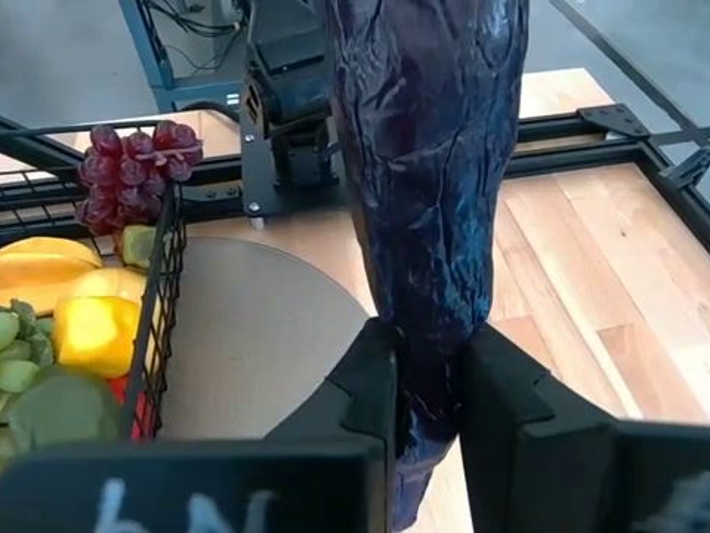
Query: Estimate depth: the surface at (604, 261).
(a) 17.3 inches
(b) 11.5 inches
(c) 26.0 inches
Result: a
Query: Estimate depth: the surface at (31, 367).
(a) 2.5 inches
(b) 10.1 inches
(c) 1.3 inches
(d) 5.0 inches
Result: b
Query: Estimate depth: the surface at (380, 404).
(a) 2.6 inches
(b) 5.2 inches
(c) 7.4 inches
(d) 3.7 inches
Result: a
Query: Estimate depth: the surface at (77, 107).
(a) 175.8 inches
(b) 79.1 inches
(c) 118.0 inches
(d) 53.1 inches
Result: b
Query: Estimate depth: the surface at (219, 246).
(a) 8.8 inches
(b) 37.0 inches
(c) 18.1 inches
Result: c
